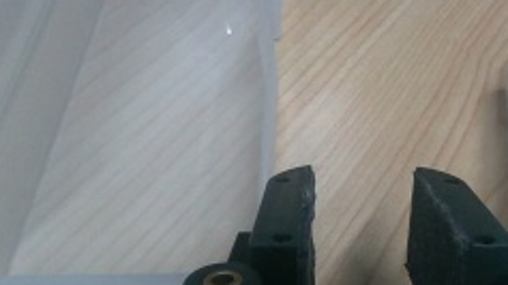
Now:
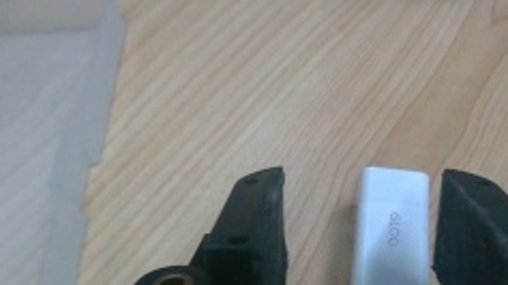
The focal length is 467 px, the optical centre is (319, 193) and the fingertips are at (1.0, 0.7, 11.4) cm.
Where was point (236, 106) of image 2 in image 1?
[371, 1]
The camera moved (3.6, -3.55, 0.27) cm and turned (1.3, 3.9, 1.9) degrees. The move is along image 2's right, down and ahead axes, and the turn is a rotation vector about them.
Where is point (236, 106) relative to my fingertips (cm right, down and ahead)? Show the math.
In image 1: (371, 1)
Lens distortion: small
Corrected for the turn = (371, 1) rotated by (-1.3, -3.9, -1.9) degrees = (333, 13)
Disparity in x = 333 − 236 = 97 px
Pixels from centre = 333 − 319 = 14 px
Depth = (focal length × move right − pixels from centre × move ahead) ÷ disparity = (467 × 3.6 − 14 × 0.27) ÷ 97 = (1681.2 − 3.78) ÷ 97 = 1677.42 ÷ 97 = 17.3 cm
Right of the camera = (x − centre x) × depth ÷ focal length = (236 − 319) × 17.3 ÷ 467 = -3.1 cm
Down from the camera = (y − centre y) × depth ÷ focal length = (106 − 193) × 17.3 ÷ 467 = -3.2 cm
From the fingertips = (right, down, depth) − fingertips = (-3.1, -3.2, 17.3) − (1.0, 0.7, 11.4) = (-4.1, -3.9, 5.9) cm
If I closed now, would that point be between the fingertips? no
